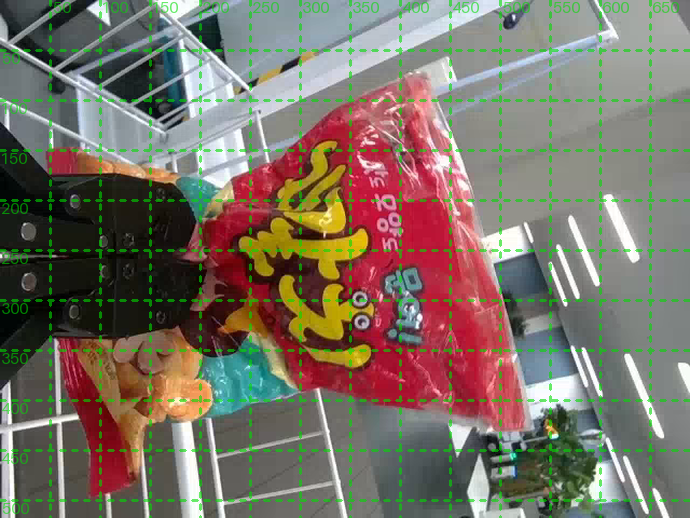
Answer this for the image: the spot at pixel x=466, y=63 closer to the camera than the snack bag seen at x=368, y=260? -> No.
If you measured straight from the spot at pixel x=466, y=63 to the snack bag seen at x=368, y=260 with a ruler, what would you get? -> Approximately 1.36 m.
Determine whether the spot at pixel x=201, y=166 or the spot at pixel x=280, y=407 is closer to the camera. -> The spot at pixel x=280, y=407.
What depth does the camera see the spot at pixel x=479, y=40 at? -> Approximately 1.33 m.
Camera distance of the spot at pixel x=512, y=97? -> Approximately 1.24 m.
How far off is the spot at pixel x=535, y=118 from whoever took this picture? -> Approximately 1.21 m.
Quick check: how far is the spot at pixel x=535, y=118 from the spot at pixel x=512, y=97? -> Approximately 0.09 m.
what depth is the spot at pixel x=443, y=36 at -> Approximately 1.38 m.
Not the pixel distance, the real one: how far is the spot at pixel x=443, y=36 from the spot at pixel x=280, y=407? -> Approximately 1.25 m.
